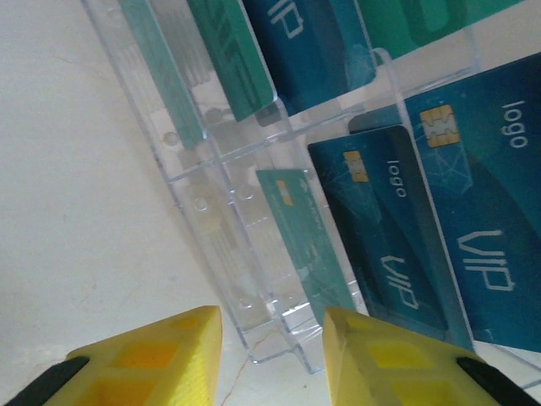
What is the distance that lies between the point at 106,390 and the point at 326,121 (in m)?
0.15

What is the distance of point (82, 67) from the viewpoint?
15.8 cm

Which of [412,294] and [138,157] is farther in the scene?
[138,157]

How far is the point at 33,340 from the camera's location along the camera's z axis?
177 millimetres

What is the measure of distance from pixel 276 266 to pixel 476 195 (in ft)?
0.38

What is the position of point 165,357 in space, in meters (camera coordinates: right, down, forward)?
(-0.023, 0.034, 0.073)

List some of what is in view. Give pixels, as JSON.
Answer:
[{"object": "teal card", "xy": [308, 245]}, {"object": "clear acrylic rack", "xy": [215, 220]}]

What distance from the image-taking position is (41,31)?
0.502 feet

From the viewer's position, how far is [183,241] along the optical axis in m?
0.18

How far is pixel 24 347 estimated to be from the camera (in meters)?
0.18

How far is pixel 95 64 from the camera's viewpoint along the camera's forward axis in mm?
158

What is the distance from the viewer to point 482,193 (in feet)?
0.30

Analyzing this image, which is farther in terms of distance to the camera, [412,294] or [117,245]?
[117,245]

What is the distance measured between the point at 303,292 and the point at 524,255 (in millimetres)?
120

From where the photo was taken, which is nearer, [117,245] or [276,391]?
[117,245]

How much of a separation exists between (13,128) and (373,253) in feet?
0.57

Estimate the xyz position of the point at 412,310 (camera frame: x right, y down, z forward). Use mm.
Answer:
(51, 38, 117)

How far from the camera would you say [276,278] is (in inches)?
7.46
